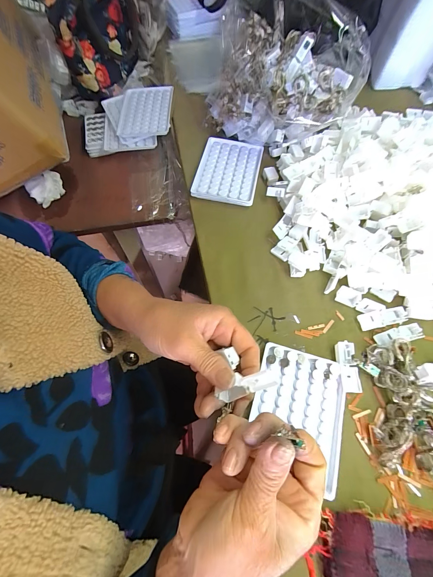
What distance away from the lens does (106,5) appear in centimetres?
49.6

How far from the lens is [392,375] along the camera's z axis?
0.29 m

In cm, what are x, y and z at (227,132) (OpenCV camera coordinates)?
(1.9, -26.3, 45.0)

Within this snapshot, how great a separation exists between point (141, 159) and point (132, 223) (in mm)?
142

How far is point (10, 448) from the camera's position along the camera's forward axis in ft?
0.63

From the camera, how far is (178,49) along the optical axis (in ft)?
1.84

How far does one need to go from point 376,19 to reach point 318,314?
0.60 m

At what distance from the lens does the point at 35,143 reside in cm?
36.4

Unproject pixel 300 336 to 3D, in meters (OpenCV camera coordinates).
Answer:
(0.102, 0.058, 0.325)

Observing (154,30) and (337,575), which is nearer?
(337,575)

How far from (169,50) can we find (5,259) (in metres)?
0.60

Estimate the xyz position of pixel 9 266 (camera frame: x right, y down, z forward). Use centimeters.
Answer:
(-16.8, -1.8, 21.7)

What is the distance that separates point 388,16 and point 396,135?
0.28m

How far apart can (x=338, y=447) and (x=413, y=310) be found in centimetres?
18.7

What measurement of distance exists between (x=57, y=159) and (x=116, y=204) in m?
0.10

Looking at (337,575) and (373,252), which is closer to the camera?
(337,575)

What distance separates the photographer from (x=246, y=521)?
6.29 inches

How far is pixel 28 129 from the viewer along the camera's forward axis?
1.145ft

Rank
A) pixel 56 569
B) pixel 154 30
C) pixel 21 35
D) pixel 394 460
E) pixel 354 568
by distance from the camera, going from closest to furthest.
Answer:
pixel 56 569 < pixel 354 568 < pixel 394 460 < pixel 21 35 < pixel 154 30

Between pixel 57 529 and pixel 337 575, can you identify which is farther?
pixel 337 575

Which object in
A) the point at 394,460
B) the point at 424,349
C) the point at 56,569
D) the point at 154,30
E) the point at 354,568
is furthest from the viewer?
the point at 154,30

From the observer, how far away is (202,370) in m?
0.23

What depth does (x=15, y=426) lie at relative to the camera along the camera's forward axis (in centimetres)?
20.1
